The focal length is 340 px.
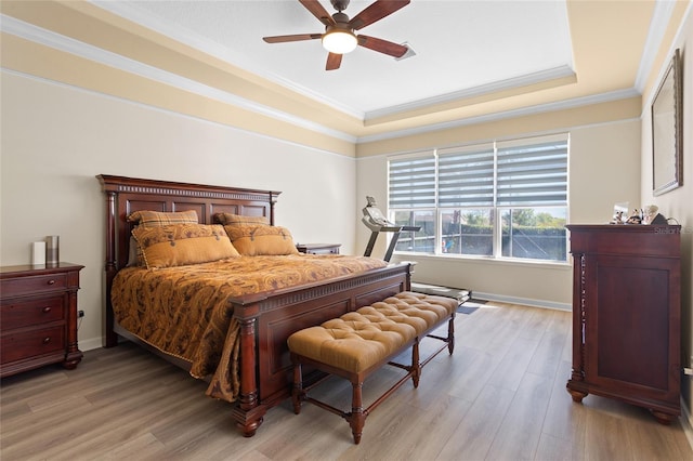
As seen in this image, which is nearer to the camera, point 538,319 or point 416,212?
point 538,319

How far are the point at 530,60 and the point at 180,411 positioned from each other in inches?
176

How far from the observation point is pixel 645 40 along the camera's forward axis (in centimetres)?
283

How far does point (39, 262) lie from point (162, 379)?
145 centimetres

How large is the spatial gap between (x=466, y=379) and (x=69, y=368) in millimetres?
3065

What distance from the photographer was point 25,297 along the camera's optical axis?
2447 mm

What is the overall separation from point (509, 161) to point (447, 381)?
11.5ft

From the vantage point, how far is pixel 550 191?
4527 mm

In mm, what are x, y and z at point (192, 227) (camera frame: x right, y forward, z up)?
(-1486, 3252, 26)

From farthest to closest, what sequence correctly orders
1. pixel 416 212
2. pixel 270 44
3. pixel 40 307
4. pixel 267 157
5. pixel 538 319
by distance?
pixel 416 212
pixel 267 157
pixel 538 319
pixel 270 44
pixel 40 307

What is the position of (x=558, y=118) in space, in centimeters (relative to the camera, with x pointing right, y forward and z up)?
(278, 444, 147)

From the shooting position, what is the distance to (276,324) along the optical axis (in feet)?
6.72

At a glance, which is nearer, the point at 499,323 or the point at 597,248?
the point at 597,248

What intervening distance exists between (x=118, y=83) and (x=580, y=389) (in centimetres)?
456

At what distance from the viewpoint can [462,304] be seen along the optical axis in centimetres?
464

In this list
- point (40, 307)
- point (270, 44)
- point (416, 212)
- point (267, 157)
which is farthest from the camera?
point (416, 212)

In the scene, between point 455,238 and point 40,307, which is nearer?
point 40,307

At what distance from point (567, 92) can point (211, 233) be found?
173 inches

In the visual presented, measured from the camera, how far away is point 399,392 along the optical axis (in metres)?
2.31

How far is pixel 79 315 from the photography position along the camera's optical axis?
3045 mm

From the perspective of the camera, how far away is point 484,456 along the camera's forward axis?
5.52ft

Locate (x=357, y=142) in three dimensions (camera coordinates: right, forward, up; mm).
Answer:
(215, 6375, 1666)

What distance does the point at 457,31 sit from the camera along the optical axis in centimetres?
311
